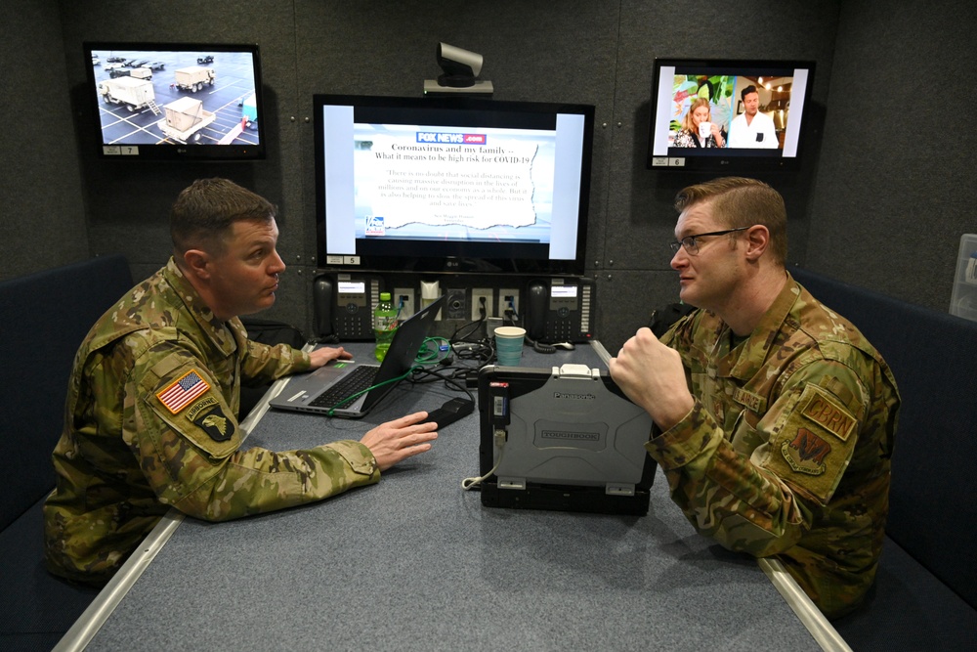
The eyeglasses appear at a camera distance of 1.32 m.
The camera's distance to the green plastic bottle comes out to 1.87 m.
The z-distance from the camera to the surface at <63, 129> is 1.87 m.
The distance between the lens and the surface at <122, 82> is 1.84 m.
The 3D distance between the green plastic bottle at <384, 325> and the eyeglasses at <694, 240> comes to 0.86 m.
